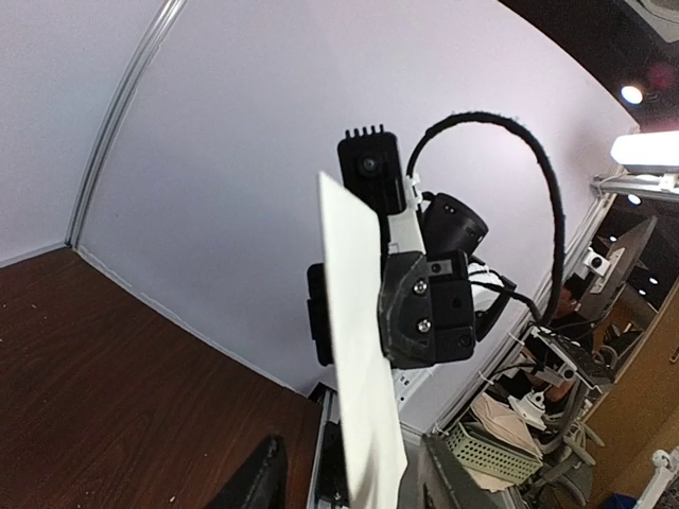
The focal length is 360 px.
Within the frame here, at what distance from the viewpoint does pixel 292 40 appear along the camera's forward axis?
2.007 feet

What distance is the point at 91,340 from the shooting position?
49.8 cm

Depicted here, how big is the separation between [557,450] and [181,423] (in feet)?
6.48

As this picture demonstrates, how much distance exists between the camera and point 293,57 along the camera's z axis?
0.62 meters

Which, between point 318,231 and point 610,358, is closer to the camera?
point 318,231

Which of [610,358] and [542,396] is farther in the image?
[610,358]

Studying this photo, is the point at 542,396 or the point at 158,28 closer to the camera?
the point at 158,28

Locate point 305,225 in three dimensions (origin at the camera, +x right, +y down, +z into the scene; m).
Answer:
(-0.086, -0.078, 0.694)

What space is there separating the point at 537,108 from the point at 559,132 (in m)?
0.07

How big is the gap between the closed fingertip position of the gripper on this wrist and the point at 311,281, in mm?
134

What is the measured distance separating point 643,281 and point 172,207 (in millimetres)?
4876

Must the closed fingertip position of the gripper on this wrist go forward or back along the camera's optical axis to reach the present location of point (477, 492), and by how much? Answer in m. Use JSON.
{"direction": "back", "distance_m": 0.032}

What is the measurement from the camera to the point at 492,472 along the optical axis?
737 mm

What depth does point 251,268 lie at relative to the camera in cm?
71.8

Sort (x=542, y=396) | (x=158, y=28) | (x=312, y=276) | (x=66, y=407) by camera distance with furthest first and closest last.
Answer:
(x=542, y=396)
(x=158, y=28)
(x=66, y=407)
(x=312, y=276)

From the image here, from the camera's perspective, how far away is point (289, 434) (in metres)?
0.59

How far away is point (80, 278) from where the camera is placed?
0.61 meters

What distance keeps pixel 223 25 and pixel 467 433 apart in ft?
3.42

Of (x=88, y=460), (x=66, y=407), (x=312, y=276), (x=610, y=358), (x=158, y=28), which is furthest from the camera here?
(x=610, y=358)

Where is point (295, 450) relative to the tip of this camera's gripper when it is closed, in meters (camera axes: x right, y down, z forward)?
(-0.095, 0.270, 0.471)

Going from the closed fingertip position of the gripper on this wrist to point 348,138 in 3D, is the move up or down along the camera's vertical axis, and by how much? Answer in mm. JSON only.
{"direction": "up", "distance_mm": 126}

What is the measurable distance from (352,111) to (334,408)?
2.013 feet

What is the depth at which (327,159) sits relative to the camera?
0.66 metres

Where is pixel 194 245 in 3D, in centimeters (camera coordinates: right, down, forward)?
(-32.8, -4.2, 71.2)

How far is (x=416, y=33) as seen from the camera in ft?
1.96

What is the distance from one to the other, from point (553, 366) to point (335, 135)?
0.72m

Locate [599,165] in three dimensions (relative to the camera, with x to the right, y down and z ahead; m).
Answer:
(0.553, -0.219, 0.635)
